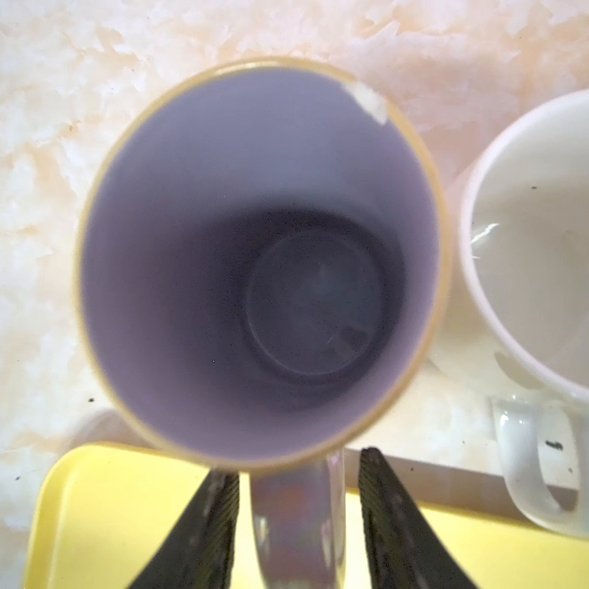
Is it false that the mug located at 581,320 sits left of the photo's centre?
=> Yes
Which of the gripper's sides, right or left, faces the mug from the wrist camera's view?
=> Right
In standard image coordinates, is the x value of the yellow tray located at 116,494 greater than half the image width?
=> No
